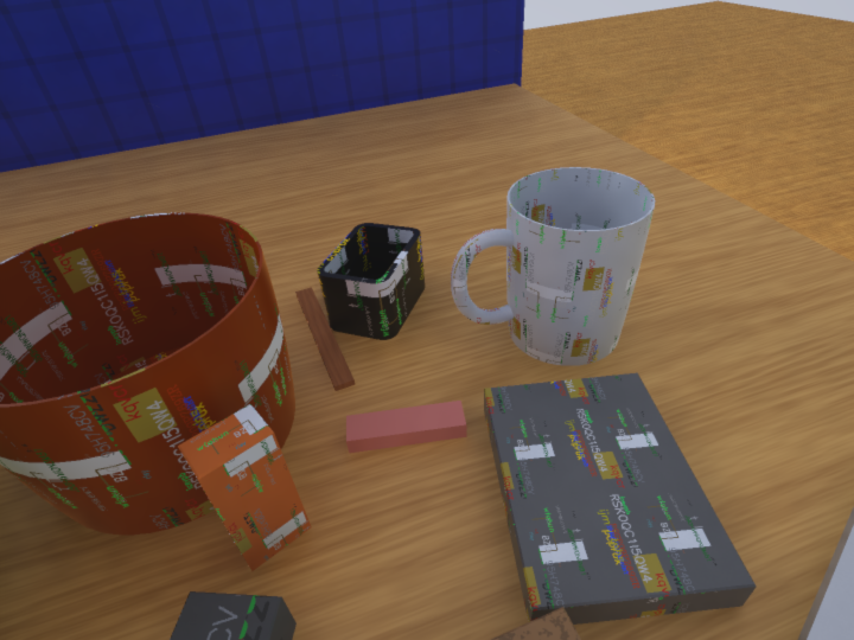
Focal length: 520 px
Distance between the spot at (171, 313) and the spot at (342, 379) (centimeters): 12.5
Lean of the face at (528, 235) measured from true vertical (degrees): 0
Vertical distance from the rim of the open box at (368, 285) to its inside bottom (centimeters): 4.3
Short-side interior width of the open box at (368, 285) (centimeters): 4.3
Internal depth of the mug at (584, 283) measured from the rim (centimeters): 9.7
